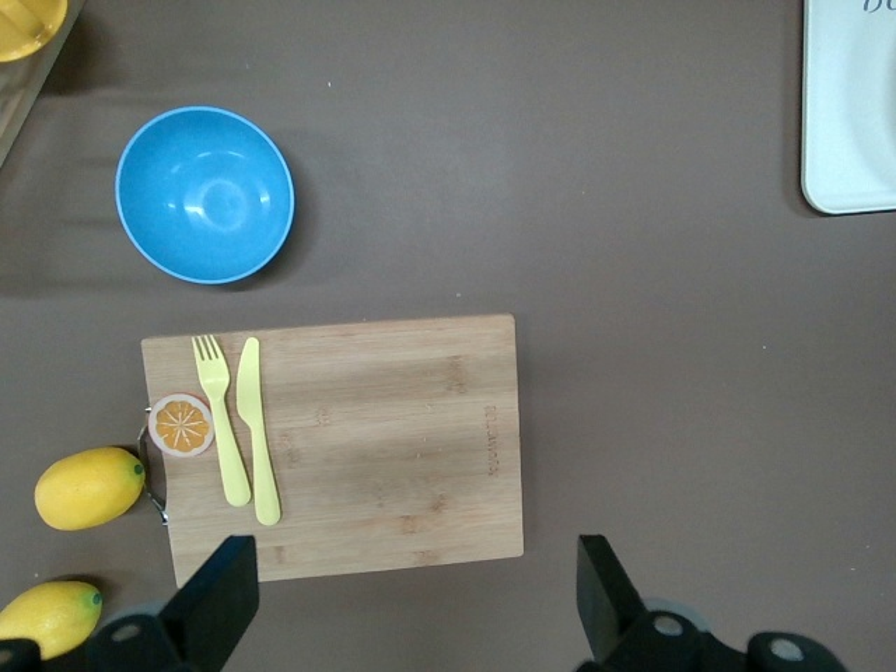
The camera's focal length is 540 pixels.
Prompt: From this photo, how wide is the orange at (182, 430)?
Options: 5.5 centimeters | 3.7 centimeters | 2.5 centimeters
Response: 5.5 centimeters

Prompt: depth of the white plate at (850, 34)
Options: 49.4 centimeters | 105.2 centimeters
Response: 49.4 centimeters

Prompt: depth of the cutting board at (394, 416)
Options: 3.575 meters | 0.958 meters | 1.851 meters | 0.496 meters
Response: 0.496 meters

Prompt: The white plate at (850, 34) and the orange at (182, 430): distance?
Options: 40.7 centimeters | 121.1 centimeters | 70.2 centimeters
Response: 70.2 centimeters

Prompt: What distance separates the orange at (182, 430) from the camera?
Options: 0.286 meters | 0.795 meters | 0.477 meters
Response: 0.477 meters

